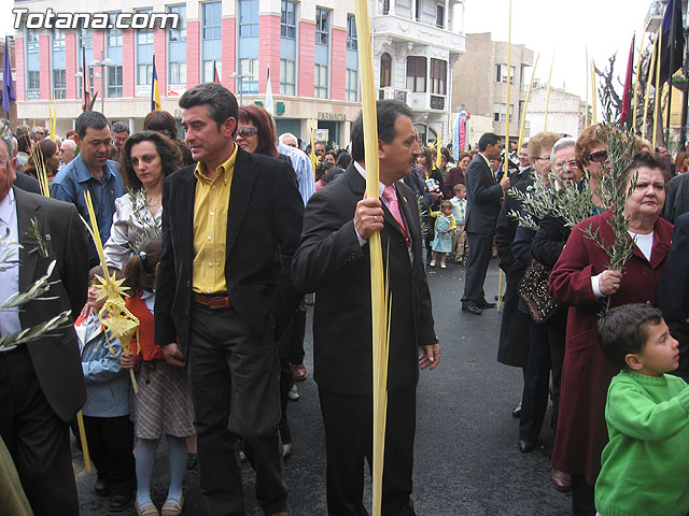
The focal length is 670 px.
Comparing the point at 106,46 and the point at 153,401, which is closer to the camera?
the point at 153,401

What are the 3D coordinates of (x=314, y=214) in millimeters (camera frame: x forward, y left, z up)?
(2906, 128, 189)

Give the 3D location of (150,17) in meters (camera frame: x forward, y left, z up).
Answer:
(35.69, 10.32, 12.78)

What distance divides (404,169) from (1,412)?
190 centimetres

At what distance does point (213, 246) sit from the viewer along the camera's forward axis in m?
3.17

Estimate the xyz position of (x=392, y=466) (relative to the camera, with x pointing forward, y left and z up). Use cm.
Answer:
(304, -22, -94)

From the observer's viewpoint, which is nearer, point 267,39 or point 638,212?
point 638,212

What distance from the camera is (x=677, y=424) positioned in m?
2.45

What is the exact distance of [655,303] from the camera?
124 inches

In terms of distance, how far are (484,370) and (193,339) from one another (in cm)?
349

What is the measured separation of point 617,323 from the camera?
275 cm

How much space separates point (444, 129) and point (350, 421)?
42.6 m

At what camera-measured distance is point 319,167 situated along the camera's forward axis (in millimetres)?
13031

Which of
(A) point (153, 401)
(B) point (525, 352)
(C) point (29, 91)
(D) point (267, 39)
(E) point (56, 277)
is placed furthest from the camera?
(C) point (29, 91)

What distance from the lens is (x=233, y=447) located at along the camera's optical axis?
3295 millimetres

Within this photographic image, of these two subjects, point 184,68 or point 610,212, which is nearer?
point 610,212

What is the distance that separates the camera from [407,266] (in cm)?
299

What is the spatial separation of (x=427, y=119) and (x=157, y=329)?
41.5 m

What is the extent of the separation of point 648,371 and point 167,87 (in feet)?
121

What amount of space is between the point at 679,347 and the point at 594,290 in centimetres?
43

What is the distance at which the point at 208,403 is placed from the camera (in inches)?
127

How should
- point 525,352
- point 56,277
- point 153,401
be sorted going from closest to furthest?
1. point 56,277
2. point 153,401
3. point 525,352

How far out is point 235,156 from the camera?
3.27m
